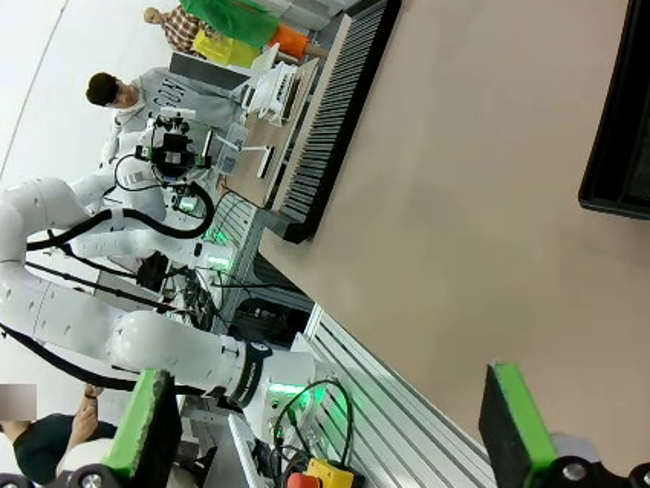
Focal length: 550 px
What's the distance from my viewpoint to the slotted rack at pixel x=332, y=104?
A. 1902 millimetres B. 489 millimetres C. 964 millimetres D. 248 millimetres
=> C
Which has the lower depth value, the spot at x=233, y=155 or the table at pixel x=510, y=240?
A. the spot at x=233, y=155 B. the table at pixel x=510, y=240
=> B
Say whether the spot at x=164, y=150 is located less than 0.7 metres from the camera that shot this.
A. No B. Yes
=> A
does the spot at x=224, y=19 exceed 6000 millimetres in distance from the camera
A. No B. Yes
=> A
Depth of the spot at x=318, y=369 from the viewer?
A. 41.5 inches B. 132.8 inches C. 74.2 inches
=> A
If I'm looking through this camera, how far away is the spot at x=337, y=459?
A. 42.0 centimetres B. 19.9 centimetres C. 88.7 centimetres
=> C
